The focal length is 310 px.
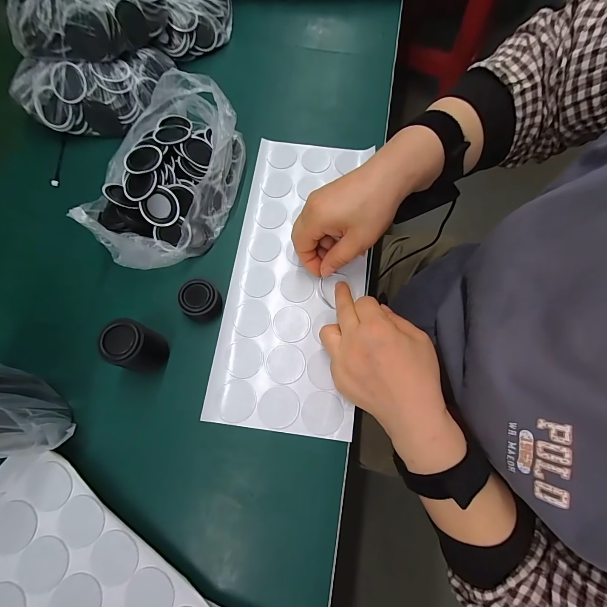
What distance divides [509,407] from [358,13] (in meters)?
0.560

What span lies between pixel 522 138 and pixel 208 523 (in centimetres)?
43.7

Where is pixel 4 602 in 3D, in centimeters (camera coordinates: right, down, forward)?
(-23.6, 23.6, 23.1)

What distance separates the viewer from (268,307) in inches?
12.76

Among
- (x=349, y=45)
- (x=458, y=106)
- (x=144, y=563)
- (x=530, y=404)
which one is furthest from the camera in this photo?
(x=349, y=45)

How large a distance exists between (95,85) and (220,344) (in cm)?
32.0

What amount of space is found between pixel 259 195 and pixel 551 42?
27.9cm

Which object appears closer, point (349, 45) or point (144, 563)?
point (144, 563)

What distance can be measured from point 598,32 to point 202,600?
508mm

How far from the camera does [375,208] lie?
268 millimetres

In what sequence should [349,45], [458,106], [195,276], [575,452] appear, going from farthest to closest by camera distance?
[349,45]
[195,276]
[458,106]
[575,452]

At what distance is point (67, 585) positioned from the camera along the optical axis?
236 mm

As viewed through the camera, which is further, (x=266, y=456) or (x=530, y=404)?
(x=266, y=456)

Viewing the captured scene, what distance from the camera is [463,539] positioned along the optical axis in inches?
8.78

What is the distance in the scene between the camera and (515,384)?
0.710 feet

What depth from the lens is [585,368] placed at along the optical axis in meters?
0.181

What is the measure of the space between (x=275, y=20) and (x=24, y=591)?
2.264 ft

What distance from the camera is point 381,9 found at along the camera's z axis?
481mm

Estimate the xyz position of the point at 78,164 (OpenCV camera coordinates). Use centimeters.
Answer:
(-26.8, -16.3, 38.3)

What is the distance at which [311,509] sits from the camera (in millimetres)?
266

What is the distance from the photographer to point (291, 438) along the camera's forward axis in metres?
0.282

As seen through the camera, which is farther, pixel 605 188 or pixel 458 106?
pixel 458 106

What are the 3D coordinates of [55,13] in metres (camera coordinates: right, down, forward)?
(-0.254, -0.294, 0.339)
